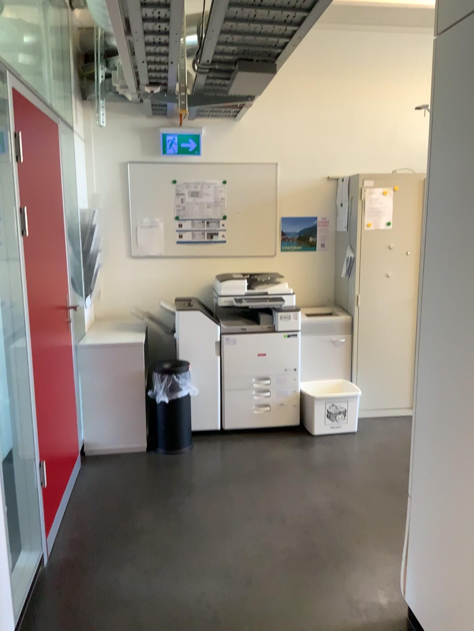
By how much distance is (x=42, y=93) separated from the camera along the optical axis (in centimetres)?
333

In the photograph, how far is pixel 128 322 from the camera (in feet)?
13.3

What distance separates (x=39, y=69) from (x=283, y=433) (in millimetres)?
2983

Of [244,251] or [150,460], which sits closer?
[150,460]

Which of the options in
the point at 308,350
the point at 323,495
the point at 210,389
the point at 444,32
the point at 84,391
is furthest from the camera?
the point at 308,350

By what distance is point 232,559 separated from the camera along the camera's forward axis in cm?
245

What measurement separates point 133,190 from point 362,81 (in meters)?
2.06

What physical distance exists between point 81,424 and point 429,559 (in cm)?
240

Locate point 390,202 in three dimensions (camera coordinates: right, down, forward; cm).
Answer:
(116, -80, 396)

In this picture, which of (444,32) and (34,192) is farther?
(34,192)

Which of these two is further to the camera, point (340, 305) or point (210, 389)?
point (340, 305)

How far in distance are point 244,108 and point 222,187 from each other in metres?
0.77

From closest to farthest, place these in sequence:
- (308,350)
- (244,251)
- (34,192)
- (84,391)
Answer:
(34,192) < (84,391) < (308,350) < (244,251)

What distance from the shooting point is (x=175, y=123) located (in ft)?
13.8

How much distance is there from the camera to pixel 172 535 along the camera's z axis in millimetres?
2641

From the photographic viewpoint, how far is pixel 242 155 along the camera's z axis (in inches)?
167

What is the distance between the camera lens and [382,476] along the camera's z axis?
3.22 meters

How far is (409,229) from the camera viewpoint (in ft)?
13.3

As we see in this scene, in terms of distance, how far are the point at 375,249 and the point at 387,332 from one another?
0.67 m

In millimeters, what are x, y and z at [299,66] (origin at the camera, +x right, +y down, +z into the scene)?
(501, -1936, 4188)

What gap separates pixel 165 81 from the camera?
2.81 meters

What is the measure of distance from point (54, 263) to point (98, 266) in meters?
1.49

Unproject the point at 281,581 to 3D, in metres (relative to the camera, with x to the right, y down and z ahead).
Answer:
(0.20, 1.20, 2.30)
